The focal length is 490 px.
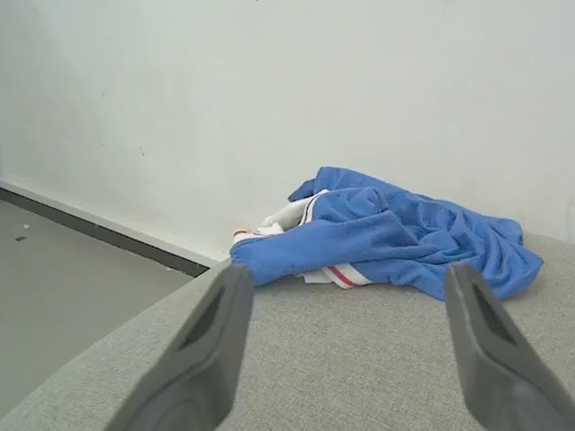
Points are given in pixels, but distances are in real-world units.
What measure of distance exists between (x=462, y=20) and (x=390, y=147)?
210mm

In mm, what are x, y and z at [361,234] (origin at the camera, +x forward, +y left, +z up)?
(397, -59, -15)

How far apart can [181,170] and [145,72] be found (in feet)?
0.648

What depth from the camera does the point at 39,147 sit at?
4.320ft

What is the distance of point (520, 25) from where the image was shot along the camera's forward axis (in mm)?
575

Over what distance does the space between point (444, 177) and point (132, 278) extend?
72.3 centimetres

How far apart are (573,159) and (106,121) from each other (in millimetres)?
920

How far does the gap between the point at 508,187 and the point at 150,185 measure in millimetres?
752

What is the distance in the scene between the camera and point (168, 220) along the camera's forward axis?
3.713ft

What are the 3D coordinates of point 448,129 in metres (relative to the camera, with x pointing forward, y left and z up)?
(0.681, -0.224, 0.121)

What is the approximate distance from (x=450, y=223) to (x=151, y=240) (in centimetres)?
86.2

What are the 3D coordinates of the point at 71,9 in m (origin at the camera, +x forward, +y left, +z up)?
(1.049, 0.424, 0.409)

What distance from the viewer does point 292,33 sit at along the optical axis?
77.0 cm

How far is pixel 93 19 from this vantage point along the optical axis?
40.20 inches

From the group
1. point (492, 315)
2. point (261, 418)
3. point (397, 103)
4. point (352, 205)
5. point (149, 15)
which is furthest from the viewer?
point (149, 15)

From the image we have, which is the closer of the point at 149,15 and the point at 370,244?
the point at 370,244

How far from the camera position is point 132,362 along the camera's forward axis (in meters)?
0.373

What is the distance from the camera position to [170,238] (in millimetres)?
1155

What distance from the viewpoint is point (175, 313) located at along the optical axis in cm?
42.1

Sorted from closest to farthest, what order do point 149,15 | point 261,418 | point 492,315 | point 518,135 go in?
point 492,315, point 261,418, point 518,135, point 149,15

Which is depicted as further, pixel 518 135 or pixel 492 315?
pixel 518 135

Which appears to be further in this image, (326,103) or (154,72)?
(154,72)

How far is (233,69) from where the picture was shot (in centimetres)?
86.4
